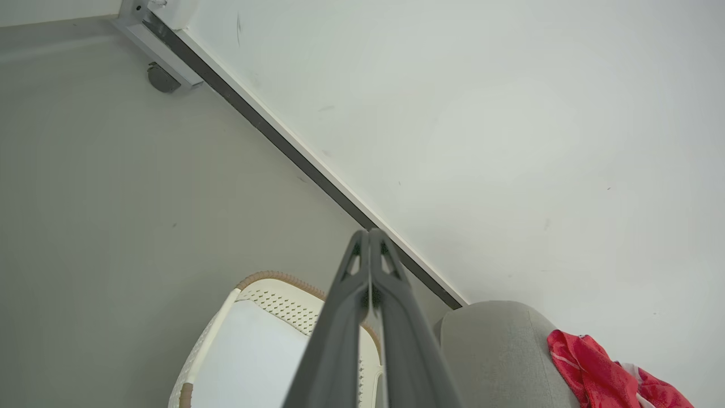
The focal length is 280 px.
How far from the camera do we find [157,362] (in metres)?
0.38

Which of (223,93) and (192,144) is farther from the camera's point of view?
(223,93)

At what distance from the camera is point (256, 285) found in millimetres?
415

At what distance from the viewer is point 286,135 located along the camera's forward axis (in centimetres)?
75.2

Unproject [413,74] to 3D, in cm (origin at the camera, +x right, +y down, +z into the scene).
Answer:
(11.5, -31.8, 61.2)

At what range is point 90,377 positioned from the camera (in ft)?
1.08

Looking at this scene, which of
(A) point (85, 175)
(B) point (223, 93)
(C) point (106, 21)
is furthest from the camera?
(B) point (223, 93)

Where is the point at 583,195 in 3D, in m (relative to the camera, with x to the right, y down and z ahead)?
(0.561, -0.053, 0.684)

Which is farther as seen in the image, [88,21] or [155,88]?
[155,88]

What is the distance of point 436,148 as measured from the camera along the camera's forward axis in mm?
699

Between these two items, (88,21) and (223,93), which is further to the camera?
(223,93)

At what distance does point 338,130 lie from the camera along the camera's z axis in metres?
0.73

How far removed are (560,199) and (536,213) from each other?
0.220 feet

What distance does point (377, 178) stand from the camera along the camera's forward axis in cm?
78.5

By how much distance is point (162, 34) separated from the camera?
637 millimetres

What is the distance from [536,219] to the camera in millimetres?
751

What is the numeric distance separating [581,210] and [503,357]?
44.2 centimetres

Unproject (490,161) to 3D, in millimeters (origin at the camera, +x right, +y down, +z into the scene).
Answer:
(322, -139, 687)

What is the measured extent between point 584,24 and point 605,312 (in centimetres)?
87.8

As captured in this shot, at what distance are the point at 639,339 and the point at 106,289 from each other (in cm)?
149.3

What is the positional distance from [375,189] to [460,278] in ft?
1.43

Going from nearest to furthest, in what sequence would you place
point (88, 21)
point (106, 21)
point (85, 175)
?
point (85, 175)
point (88, 21)
point (106, 21)

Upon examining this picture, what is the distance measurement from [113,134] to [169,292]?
1.030 feet
